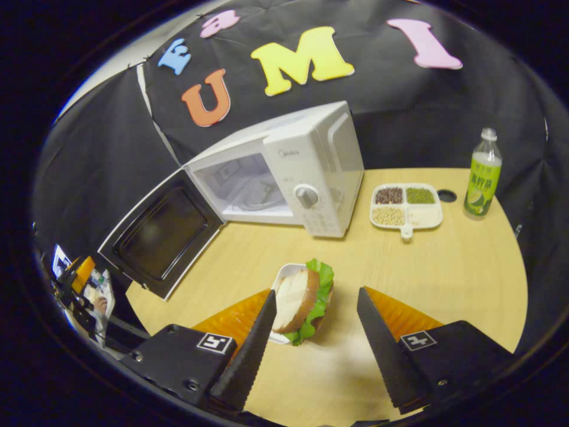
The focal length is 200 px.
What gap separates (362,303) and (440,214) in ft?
1.078

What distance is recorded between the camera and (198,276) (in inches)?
18.31

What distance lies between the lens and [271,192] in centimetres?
56.3

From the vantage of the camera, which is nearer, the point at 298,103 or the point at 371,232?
the point at 371,232

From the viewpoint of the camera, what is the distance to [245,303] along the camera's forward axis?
118 millimetres

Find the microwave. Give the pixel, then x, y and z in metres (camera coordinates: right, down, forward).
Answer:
[307,172], at (0.034, -0.073, 0.287)

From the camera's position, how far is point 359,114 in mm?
538

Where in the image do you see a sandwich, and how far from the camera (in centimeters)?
[298,299], 18.1 centimeters

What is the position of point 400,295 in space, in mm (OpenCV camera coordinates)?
(178, 147, 229)

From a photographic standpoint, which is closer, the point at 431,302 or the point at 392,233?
the point at 431,302

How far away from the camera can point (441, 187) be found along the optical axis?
36.5cm

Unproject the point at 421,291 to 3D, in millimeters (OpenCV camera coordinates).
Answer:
(211, 140, 215)

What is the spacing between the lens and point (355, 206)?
446 millimetres

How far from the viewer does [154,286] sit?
412mm

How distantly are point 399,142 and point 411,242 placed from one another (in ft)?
1.488

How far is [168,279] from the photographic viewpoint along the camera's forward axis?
45.1 centimetres

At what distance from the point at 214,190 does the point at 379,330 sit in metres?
0.589

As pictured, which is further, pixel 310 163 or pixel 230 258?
pixel 230 258

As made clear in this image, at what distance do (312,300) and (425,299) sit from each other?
0.638ft

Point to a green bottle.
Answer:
(483,175)
